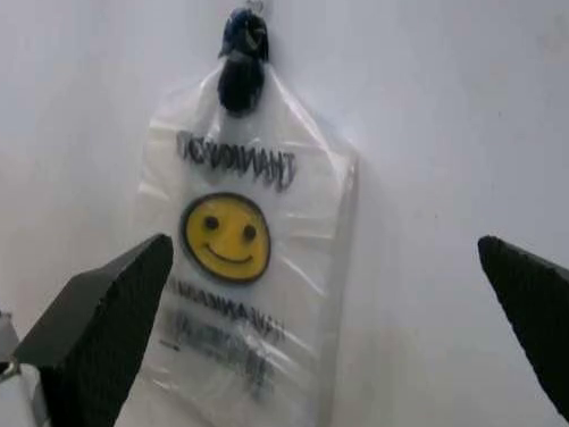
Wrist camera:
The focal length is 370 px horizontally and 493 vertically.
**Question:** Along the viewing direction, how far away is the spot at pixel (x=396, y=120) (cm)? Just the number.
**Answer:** 40.4

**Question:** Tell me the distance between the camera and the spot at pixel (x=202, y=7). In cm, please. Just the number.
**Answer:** 50.5

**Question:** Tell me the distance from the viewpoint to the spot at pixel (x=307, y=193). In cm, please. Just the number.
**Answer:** 41.8

